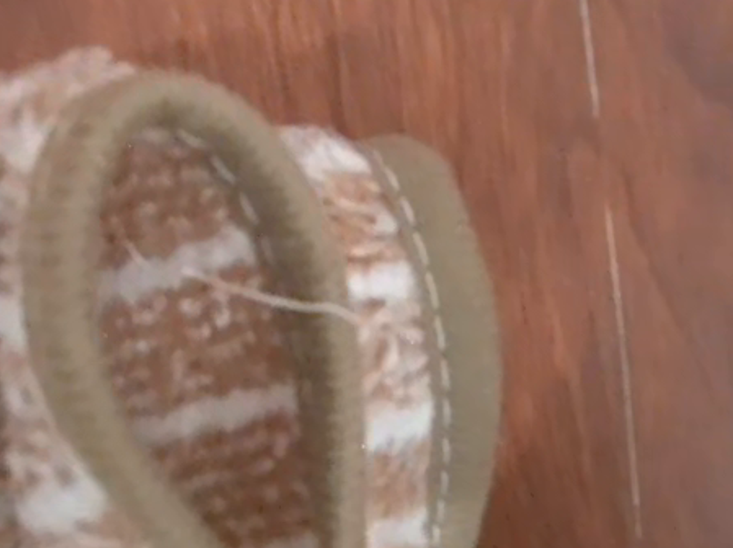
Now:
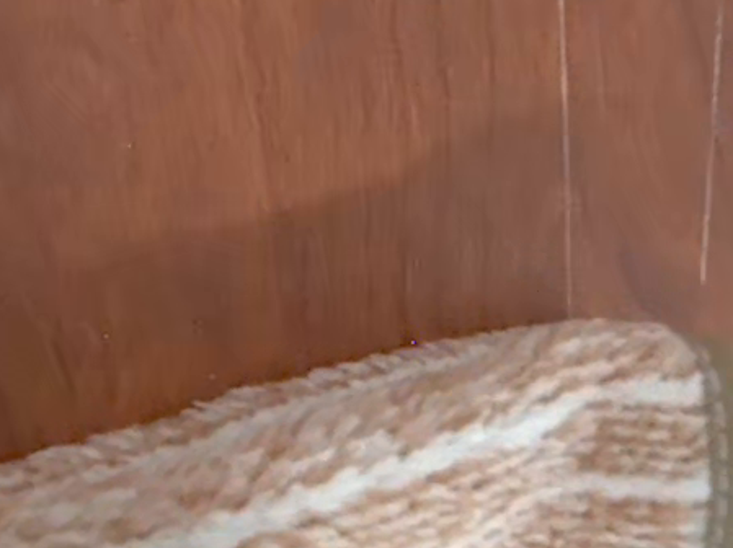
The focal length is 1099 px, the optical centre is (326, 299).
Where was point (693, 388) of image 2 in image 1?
moved
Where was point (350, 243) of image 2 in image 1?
[251, 35]
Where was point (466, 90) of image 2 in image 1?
out of view
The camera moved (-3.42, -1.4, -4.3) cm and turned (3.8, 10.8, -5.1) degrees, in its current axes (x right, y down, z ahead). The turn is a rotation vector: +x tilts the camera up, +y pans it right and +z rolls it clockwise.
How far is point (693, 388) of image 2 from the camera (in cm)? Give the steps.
Same point in image 1: it moved, so can't triangulate
Estimated depth ≈ 18.3 cm
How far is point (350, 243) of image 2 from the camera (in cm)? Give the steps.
Same point in image 1: (251, 35)
Lens distortion: small, but non-square pixels can throw off triangulation
Estimated depth ≈ 16.9 cm
